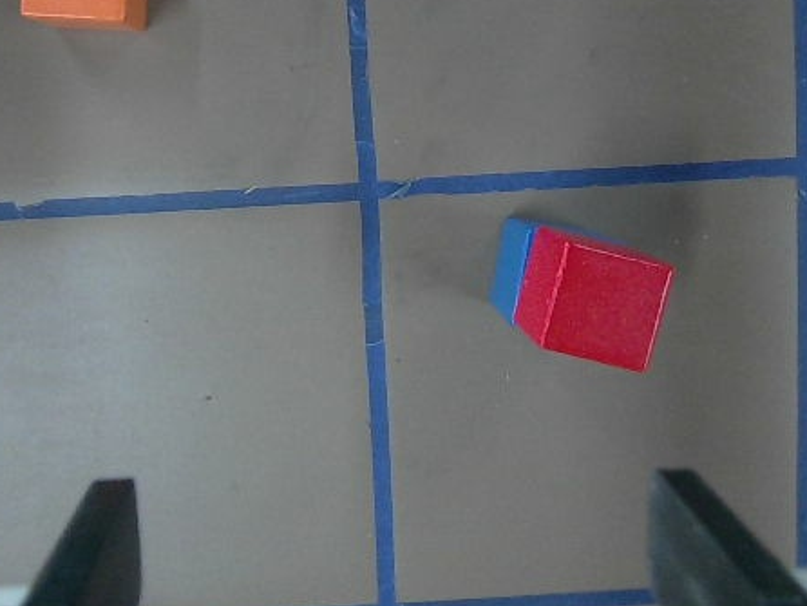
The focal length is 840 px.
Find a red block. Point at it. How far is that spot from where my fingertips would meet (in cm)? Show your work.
Where the fingertips would meet: at (387, 492), depth ≈ 16.0 cm
Red block: at (594, 297), depth ≈ 36.1 cm
Forward = object depth − fingertip depth = 36.1 − 16.0 = 20.1 cm
Right of the fingertips ≈ 10.3 cm
Down from the fingertips ≈ -1.1 cm
Distance = √(forward² + right² + down²) = √(20.1² + 10.3² + (-1.1)²) = 22.6 cm
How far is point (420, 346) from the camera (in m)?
0.459
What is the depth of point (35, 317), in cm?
45.6
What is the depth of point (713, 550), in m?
0.119
